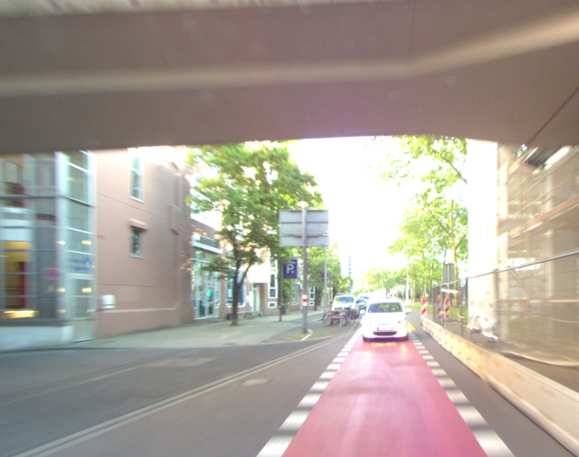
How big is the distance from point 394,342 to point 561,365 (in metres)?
6.80

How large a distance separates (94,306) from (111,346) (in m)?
2.21

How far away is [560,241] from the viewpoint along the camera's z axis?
394 inches

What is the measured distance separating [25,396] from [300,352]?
642cm

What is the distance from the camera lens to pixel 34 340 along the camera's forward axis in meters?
15.5

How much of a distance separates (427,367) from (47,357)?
11847 mm

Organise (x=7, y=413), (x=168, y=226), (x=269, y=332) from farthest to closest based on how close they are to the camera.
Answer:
(x=168, y=226) > (x=269, y=332) > (x=7, y=413)

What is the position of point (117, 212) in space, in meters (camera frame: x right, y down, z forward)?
(-6.73, -0.46, 18.86)

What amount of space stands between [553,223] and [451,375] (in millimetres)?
4683

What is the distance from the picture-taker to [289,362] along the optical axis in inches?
409

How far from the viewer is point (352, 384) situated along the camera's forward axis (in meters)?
7.26

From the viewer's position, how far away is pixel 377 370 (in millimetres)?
8313

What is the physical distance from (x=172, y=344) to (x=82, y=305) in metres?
5.45

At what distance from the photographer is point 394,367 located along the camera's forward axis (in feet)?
27.9

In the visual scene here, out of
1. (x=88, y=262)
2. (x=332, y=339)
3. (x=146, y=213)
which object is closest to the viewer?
(x=332, y=339)

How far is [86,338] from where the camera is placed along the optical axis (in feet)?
53.3

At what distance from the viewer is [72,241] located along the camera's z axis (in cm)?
1958

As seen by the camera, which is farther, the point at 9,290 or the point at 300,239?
the point at 9,290

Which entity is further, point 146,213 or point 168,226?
point 168,226

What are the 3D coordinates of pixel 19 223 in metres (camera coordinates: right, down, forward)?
(-9.76, 0.08, 17.97)

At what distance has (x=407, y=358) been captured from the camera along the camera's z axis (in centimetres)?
972

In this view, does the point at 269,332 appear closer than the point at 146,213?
Yes

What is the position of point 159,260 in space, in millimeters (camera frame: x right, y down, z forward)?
(-6061, 1712, 21424)
